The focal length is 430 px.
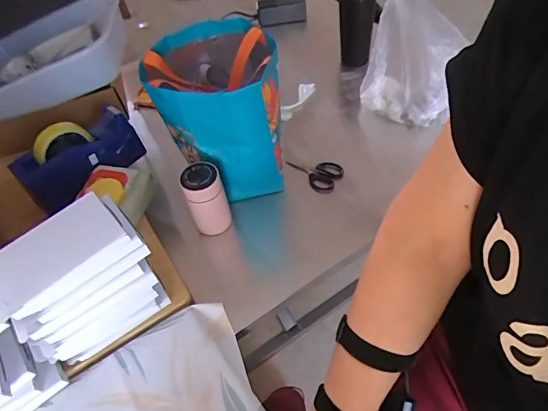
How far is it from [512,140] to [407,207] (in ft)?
0.355

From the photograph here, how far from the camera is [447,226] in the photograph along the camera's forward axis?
0.340 metres

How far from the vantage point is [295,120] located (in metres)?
0.935

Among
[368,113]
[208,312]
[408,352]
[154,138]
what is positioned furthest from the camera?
[154,138]

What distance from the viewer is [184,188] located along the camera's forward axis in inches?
26.55

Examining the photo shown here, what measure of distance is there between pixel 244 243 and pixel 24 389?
1.219 feet

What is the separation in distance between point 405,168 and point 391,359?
0.512 meters

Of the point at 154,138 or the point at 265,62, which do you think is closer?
the point at 265,62

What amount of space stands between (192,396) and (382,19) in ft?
2.413

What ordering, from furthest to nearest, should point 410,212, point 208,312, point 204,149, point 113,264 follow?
point 204,149, point 208,312, point 113,264, point 410,212

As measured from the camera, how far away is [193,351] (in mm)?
584

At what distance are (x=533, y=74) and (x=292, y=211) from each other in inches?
22.33

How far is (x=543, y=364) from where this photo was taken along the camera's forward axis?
0.923 ft

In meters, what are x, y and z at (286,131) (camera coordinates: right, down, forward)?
(0.027, -0.158, 0.912)

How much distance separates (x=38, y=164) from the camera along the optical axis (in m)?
0.716

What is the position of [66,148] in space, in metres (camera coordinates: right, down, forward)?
(-0.351, -0.097, 0.727)

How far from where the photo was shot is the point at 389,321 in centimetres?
37.4

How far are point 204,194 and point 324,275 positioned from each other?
9.28 inches

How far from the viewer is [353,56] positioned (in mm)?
1024

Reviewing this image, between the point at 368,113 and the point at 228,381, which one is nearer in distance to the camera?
the point at 228,381

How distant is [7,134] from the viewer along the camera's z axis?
0.844 metres

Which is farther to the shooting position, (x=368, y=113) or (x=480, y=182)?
(x=368, y=113)

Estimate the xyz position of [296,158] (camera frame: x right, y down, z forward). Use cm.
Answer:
(4.6, -9.6, 86.3)
